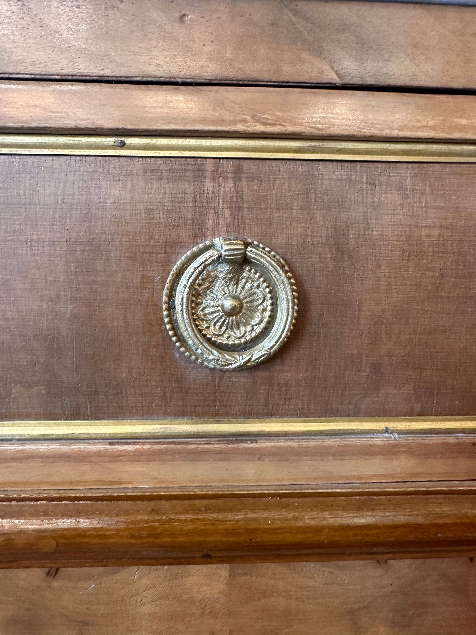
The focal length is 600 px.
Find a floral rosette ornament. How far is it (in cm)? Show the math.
Position in the image: (230, 303)
Edge pixels: (167, 330), (292, 276)
Size in pixels = √((292 - 167)² + (330 - 276)²) = 136 px
Actual size ≈ 5.5 cm
Depth = focal length · actual size / size in pixels = 600 · 5.5 / 136 = 24.3 cm
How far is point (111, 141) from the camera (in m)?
0.23
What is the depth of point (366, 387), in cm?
24.9
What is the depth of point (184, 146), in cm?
23.6
